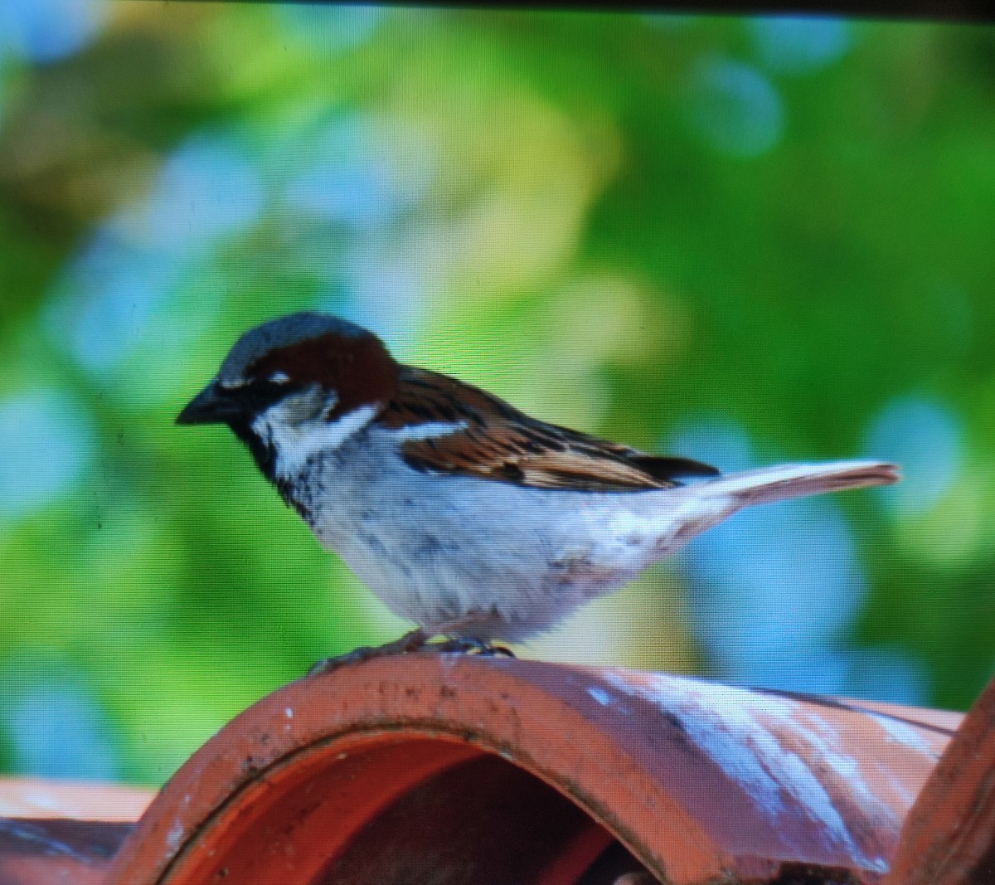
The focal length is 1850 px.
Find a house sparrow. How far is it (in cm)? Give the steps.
Location: (466, 482)
Opposite edges: (182, 412), (889, 482)
Apparent size = √((889 - 182)² + (482 - 412)²) = 710 px
Real size ≈ 14.3 cm
Distance = focal length · real size / apparent size = 1850 · 14.3 / 710 = 37.3 cm
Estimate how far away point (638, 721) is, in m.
0.291
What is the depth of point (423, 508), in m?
0.366
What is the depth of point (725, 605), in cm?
35.5
